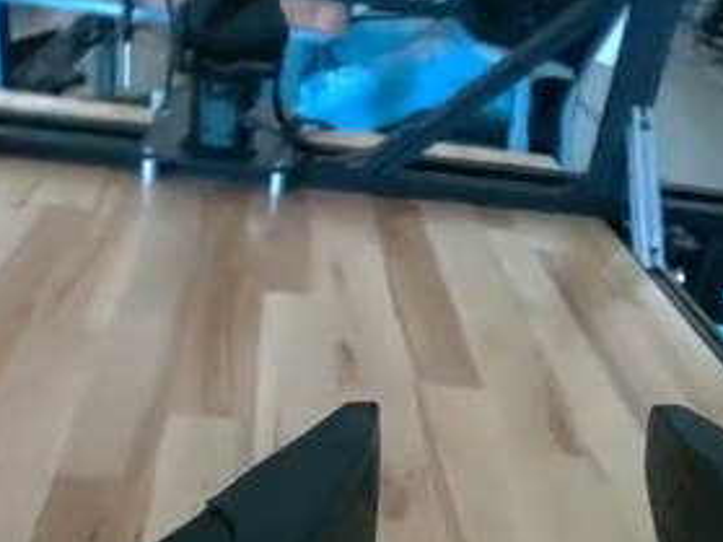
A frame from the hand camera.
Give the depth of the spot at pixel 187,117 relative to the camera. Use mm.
784 mm
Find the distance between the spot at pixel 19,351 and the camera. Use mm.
479 mm
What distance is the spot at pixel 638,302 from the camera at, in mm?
636 mm
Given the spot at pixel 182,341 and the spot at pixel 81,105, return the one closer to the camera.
The spot at pixel 182,341
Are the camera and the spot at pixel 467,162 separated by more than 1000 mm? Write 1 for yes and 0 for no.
0
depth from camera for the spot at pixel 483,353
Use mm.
536 mm
